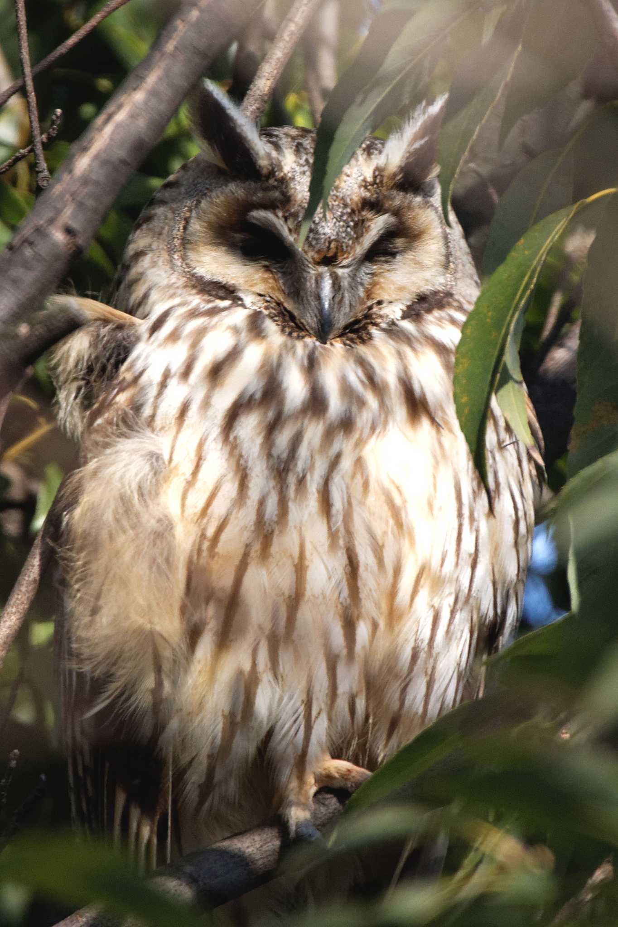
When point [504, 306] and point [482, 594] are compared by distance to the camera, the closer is point [504, 306].
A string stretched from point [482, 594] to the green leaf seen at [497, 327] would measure 14.6 centimetres.
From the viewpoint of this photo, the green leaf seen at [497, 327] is 56.0 centimetres away.
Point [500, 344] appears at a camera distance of 55.8 centimetres.
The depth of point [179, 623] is 63.6 centimetres.
